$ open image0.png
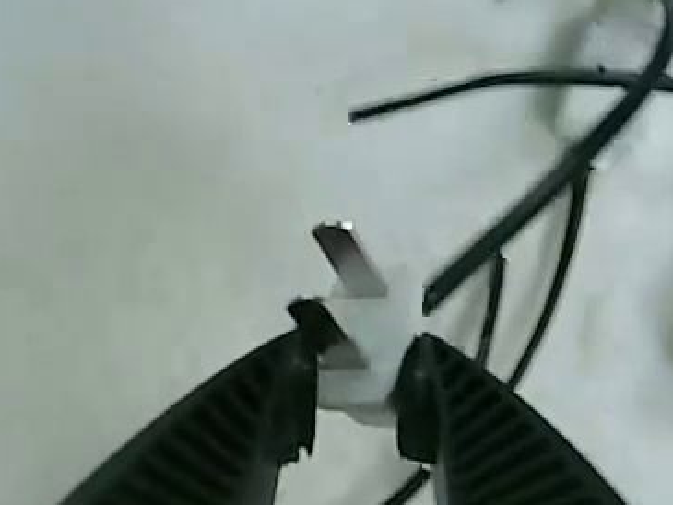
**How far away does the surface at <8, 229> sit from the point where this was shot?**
about 31.2 cm

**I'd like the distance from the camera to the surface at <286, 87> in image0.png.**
about 30.0 cm

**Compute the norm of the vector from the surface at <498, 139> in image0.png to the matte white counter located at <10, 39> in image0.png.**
about 18.9 cm

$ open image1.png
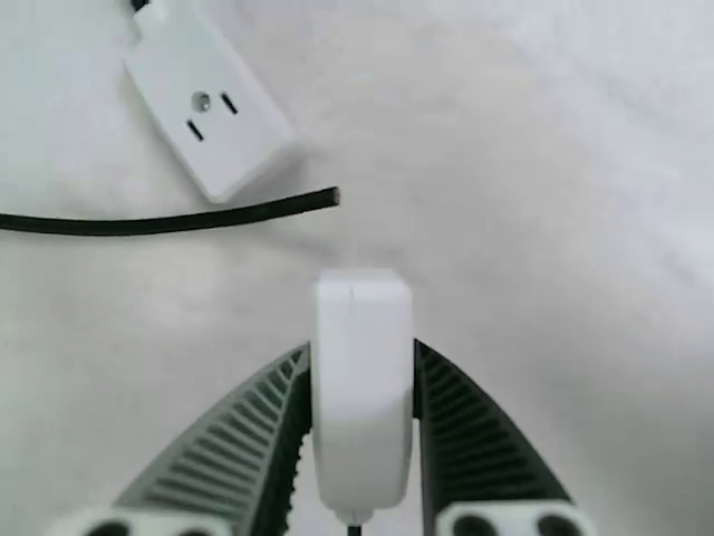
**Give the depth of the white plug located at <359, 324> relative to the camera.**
about 11.0 cm

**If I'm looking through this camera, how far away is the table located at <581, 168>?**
about 13.8 cm

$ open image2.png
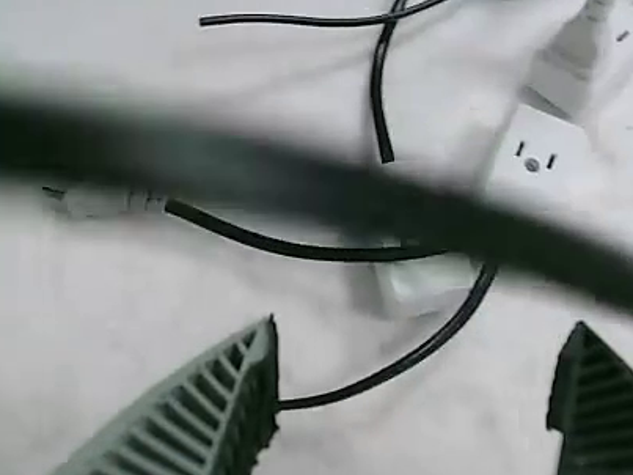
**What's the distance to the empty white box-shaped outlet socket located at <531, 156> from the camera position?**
about 24.8 cm

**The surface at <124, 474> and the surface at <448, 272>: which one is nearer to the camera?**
the surface at <124, 474>

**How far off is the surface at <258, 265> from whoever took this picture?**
about 23.8 cm

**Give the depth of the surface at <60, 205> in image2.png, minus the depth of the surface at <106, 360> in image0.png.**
-5.2 cm

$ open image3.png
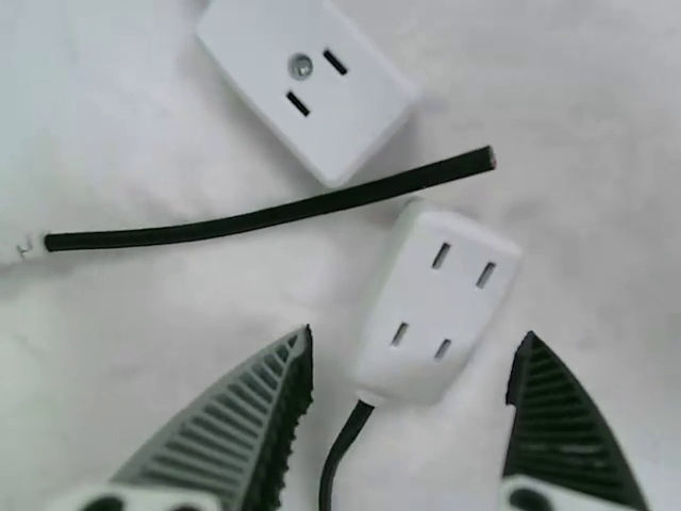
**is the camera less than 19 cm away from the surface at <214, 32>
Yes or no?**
yes

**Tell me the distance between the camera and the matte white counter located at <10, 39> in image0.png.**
about 32.4 cm

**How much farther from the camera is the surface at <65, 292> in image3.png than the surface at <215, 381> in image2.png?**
2.6 cm

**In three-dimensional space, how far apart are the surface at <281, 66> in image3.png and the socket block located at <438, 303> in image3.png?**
about 7.1 cm

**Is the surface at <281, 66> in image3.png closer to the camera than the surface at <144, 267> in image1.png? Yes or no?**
yes

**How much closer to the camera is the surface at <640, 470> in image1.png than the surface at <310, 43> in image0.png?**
14.0 cm

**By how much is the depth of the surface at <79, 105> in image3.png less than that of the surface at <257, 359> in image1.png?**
3.9 cm

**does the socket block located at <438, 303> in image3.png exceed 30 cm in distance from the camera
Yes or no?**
no

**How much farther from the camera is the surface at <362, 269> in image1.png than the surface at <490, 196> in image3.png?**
2.8 cm

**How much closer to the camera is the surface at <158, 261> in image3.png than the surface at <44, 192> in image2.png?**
11.4 cm

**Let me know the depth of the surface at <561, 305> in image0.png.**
about 27.1 cm

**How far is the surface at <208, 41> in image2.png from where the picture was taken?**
about 26.4 cm

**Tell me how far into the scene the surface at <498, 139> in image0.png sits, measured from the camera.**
about 28.3 cm

